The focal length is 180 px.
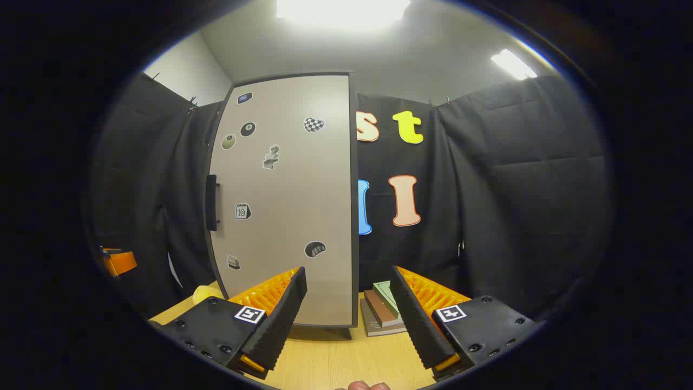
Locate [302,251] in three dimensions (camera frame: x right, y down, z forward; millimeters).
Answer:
(-100, 131, 361)

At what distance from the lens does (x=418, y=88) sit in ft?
3.511

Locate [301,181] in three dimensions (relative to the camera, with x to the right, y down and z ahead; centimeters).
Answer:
(-9.9, -4.2, 36.1)

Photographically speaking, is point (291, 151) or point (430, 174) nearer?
point (291, 151)

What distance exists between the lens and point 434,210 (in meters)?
0.932

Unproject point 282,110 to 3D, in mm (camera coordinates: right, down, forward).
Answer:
(-161, -251, 361)

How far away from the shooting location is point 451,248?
0.769m

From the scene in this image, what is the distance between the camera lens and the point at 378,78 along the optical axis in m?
1.109

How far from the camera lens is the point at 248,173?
1.161ft

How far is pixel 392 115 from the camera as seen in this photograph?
100.8cm

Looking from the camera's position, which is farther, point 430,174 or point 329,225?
point 430,174

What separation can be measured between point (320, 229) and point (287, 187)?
127 mm

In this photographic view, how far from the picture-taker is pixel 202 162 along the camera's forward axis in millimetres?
791

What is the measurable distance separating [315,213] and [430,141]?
1034mm

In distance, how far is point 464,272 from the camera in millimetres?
651

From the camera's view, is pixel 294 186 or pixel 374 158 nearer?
pixel 294 186

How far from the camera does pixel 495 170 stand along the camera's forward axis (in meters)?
0.611

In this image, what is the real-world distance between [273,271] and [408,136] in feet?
3.551

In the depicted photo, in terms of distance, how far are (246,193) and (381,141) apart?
88.4 centimetres

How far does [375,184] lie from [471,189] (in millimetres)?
555

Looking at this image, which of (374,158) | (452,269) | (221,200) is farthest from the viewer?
(374,158)

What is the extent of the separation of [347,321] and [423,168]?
1023 mm

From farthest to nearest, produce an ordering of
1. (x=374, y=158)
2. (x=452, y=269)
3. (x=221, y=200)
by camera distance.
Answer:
(x=374, y=158) > (x=452, y=269) > (x=221, y=200)
